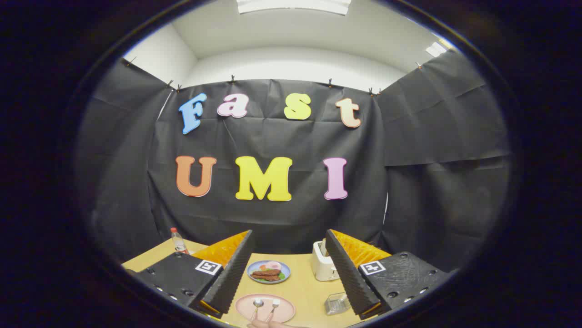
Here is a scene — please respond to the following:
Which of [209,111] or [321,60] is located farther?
[321,60]

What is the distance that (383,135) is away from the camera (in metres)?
0.990

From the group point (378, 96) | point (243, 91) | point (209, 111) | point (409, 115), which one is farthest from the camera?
point (378, 96)

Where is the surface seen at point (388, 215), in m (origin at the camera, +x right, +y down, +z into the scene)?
(0.677, 0.405, 0.847)

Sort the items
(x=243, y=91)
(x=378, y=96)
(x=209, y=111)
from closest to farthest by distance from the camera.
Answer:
(x=209, y=111) < (x=243, y=91) < (x=378, y=96)

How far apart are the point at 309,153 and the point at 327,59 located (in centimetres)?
122.1

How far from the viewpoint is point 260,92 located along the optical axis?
37.36 inches

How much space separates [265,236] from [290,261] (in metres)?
0.249

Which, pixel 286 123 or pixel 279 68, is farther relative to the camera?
pixel 279 68

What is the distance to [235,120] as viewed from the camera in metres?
0.889

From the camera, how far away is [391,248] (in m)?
0.704

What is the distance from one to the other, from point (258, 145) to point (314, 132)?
0.386m

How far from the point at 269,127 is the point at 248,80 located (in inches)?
21.92

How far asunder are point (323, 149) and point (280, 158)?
11.48 inches

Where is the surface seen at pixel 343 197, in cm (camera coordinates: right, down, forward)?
(31.3, 22.9, 90.4)

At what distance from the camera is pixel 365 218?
88.0cm

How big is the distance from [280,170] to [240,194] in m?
0.299

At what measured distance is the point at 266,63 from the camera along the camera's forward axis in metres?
1.015

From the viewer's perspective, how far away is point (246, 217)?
810mm

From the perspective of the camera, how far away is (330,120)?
0.995m

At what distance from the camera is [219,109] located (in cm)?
87.3

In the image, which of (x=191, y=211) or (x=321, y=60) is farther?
(x=321, y=60)

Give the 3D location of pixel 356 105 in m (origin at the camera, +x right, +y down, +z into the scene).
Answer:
(0.511, -0.580, 1.042)
